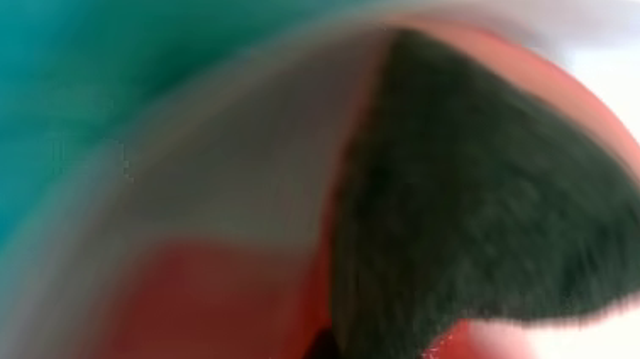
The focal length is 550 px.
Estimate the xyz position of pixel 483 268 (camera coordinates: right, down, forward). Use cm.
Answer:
(2.9, 1.6, 9.7)

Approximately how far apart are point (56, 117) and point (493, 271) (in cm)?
7.8

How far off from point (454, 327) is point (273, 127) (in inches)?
1.93

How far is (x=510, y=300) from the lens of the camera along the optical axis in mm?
100

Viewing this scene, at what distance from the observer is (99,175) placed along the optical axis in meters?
0.093

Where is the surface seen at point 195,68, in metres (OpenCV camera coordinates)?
(-0.020, -0.018, 0.091)

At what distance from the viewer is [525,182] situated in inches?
3.80

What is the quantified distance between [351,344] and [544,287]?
42 millimetres

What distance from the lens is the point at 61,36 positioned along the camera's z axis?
0.088 metres

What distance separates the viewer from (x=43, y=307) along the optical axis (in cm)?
9.7

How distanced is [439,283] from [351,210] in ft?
0.065

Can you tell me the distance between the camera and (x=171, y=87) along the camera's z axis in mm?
91

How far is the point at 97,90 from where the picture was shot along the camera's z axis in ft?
0.296

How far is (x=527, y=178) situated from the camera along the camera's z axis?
0.096 metres

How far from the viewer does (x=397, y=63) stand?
93 mm

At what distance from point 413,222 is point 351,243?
0.037 ft

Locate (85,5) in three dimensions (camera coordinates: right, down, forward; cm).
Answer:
(-3.6, -2.7, 8.7)
